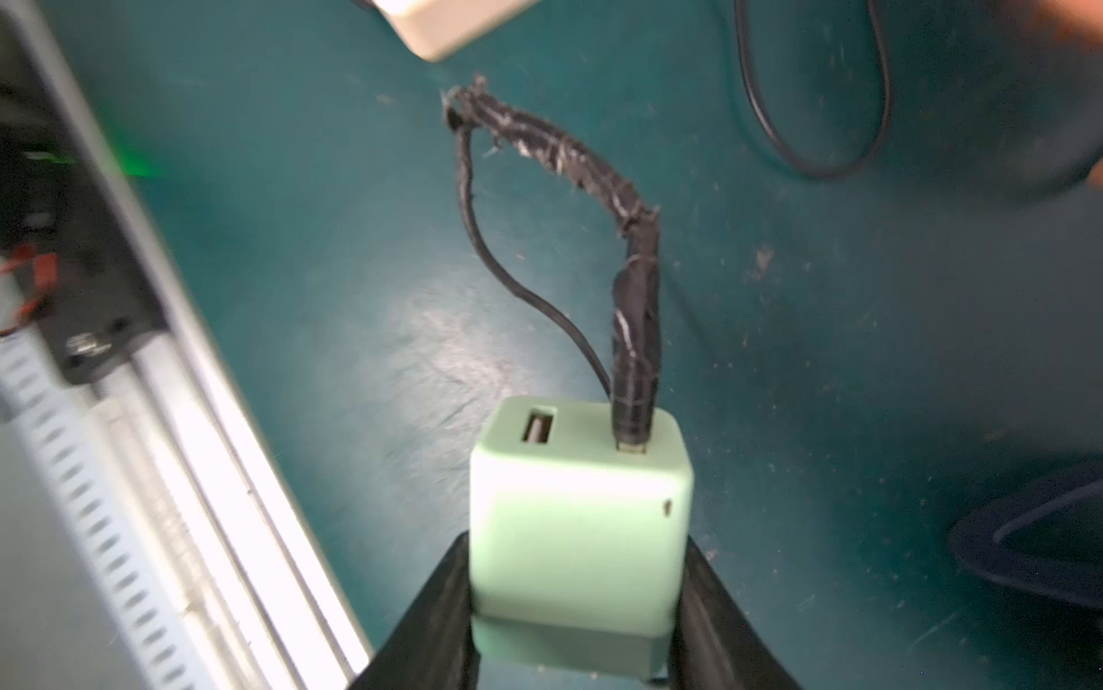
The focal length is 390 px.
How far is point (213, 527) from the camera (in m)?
0.209
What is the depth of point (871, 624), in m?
0.169
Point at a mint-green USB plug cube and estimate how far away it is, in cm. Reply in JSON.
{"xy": [579, 511], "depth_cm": 7.1}
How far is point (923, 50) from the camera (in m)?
0.162
